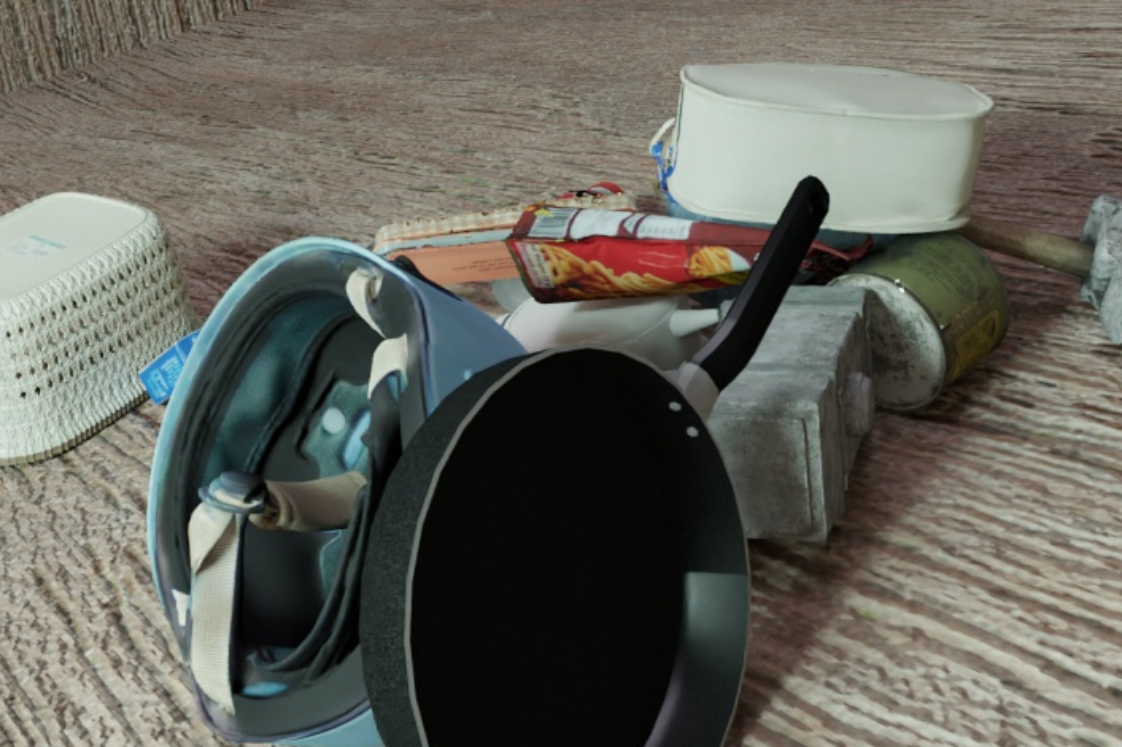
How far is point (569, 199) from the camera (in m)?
1.139
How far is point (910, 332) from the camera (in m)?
0.829
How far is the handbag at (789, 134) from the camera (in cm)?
90.6
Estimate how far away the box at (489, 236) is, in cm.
98.7
